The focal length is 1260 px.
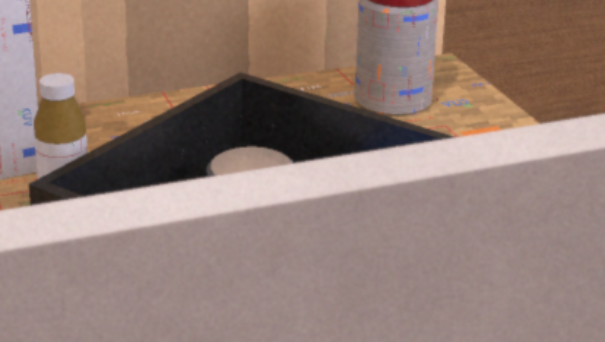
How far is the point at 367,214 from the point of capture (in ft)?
1.14

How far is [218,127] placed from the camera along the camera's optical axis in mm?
1268

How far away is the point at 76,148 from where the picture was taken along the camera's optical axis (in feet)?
3.75

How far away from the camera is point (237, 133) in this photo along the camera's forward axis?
4.265 ft

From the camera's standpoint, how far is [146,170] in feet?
3.90

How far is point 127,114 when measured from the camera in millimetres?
1370

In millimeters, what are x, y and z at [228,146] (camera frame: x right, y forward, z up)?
(-76, 1293, 25)

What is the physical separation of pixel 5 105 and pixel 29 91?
0.089 feet

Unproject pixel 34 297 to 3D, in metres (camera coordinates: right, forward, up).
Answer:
(-0.068, 0.319, -0.032)

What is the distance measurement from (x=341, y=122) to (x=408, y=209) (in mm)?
878

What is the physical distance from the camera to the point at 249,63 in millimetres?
1503

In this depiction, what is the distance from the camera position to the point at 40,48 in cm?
139.8

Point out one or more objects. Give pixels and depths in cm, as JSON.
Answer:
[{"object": "jar", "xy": [396, 43], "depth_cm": 133.4}]

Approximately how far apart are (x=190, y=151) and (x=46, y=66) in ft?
0.87
